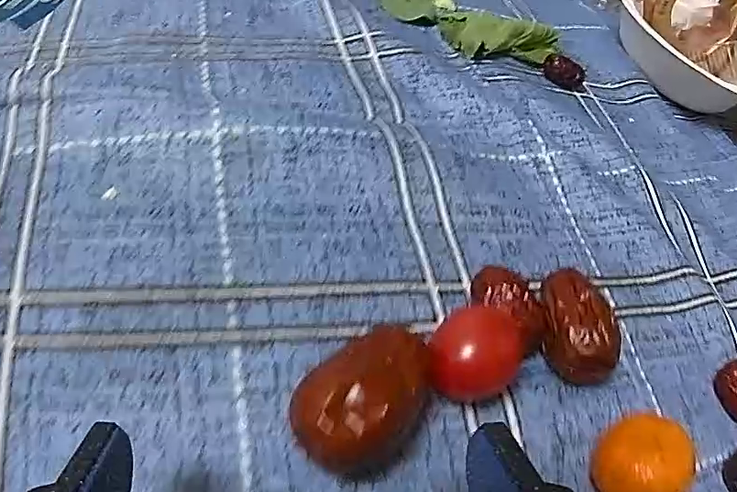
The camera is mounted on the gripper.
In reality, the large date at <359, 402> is 31 millimeters wide.
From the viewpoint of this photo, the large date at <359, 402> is 139 millimeters away.
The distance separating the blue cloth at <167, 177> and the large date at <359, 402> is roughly 114 millimeters.
